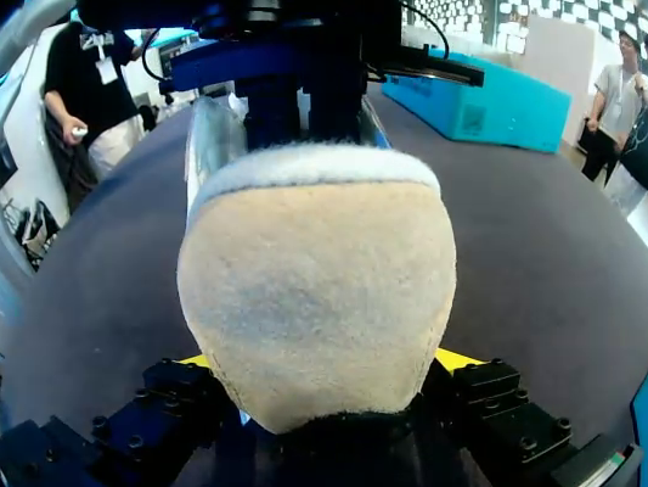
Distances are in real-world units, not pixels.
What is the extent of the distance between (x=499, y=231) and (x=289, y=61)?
0.21m

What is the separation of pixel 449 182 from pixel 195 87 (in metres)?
0.25

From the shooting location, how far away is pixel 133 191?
0.961 feet

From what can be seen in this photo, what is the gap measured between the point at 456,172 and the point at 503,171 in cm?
8.8

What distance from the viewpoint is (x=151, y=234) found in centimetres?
21.6

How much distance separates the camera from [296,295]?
0.05 m

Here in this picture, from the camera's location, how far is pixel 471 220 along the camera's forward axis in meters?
0.20

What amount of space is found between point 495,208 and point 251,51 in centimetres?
24.8

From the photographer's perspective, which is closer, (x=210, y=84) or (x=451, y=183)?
(x=210, y=84)

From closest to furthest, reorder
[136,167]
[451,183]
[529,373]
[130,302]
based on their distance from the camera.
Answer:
[529,373] → [130,302] → [451,183] → [136,167]

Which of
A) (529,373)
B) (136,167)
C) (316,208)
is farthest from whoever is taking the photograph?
(136,167)

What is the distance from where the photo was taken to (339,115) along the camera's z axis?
91mm

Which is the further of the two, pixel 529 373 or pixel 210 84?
pixel 529 373

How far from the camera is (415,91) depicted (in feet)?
1.33

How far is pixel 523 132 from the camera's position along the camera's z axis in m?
0.32

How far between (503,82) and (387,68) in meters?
0.36

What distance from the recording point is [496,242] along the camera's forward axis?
182mm

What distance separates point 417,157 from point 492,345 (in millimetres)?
240

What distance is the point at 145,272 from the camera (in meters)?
0.18

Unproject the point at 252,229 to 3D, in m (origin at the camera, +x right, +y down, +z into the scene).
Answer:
(-0.015, -0.003, 0.051)

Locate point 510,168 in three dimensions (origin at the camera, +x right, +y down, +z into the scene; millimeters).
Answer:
(262, -110, 282)

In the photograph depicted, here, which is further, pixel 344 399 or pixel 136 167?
pixel 136 167

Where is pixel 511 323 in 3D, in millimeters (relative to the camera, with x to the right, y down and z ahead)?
(123, 51, 130)
